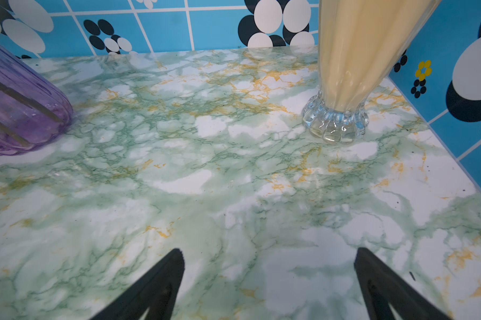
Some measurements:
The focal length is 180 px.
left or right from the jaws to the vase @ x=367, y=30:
right
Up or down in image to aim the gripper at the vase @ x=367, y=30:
up
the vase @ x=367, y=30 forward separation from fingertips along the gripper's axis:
11 cm
